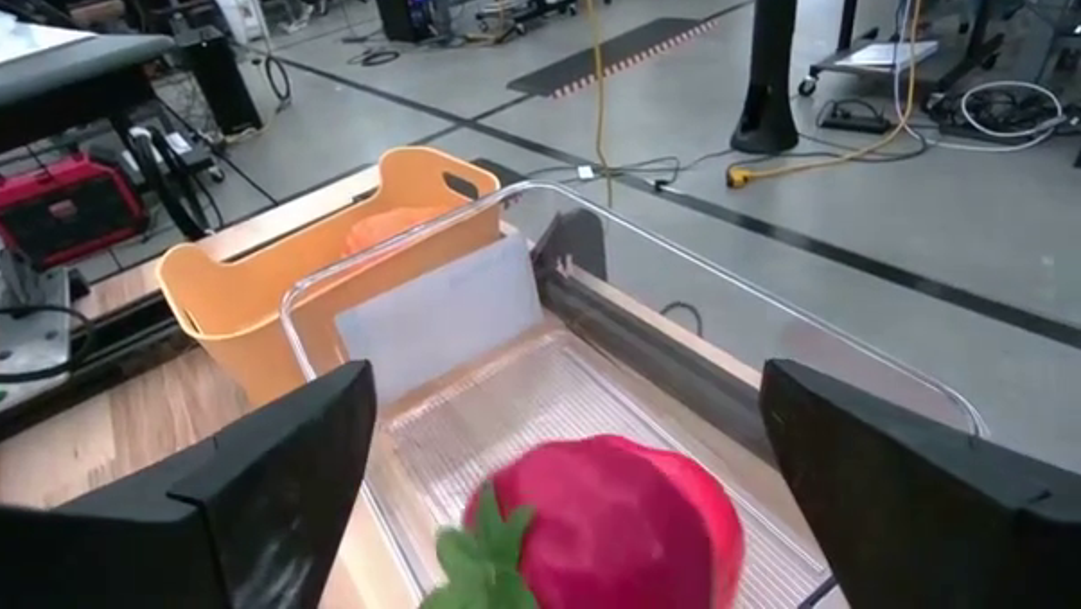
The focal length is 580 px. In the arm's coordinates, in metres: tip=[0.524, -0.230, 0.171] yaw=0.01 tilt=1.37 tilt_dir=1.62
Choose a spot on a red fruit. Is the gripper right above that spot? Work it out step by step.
Red fruit: pixel (618, 545)
Where the gripper would land: (596, 538)
Error right in the image ≈ 0.005 m
Error up in the image ≈ -0.001 m
Image right, in the arm's axes = (cos(yaw), sin(yaw)) = (cos(0.01), sin(0.01)) = (1.000, 0.010)
Image up, in the arm's axes = (-sin(yaw), cos(yaw)) = (-0.010, 1.000)
Move = error right × image right + error up × image up = 0.005 × (1.000, 0.010) + (-0.001) × (-0.010, 1.000) = (0.005, -0.001) m
Target = tip + move = (0.524, -0.230) + (0.005, -0.001) = (0.529, -0.231) m
Length of the move = √(0.005² + (-0.001)²) = 0.005 m
Lined up (within 0.02 m)? 0.005 < 0.02, so yes
